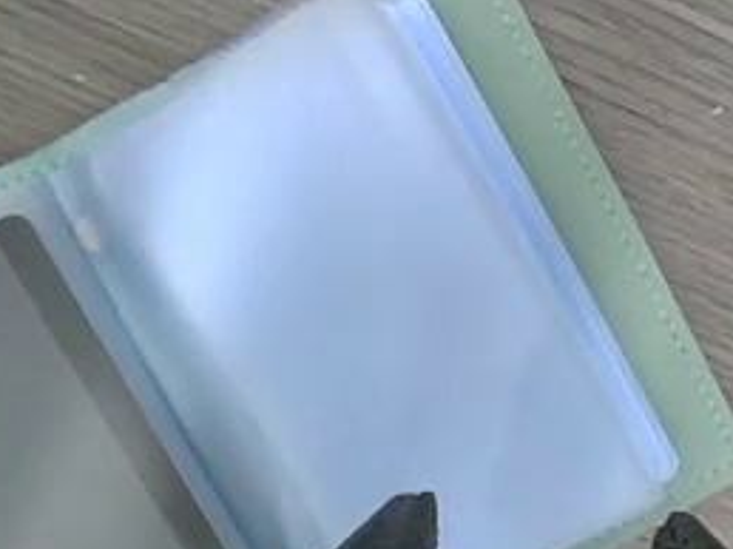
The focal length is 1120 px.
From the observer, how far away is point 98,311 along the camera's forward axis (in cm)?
18.5

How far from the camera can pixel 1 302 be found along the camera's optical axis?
18.4cm

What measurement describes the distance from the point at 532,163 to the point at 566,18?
2.6cm

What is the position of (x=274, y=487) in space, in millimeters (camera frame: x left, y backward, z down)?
(15, -183, 35)

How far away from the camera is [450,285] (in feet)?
0.596

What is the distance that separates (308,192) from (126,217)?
1.12 inches

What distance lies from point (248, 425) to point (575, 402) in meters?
0.053

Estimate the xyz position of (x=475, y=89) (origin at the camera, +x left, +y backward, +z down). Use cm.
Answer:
(-1.9, -19.5, -3.1)

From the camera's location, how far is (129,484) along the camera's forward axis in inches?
7.18

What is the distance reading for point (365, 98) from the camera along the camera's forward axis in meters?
0.181

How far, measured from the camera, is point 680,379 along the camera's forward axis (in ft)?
0.628

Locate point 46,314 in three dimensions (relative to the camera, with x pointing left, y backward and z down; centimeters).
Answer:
(4.9, -18.4, 0.7)

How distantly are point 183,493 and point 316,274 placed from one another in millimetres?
41

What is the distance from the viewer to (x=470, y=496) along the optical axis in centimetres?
18.1

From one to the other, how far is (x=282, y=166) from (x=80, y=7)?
0.150ft

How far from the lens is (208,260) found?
0.183m

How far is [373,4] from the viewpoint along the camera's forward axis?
0.184 m

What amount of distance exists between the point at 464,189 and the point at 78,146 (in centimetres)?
6.4
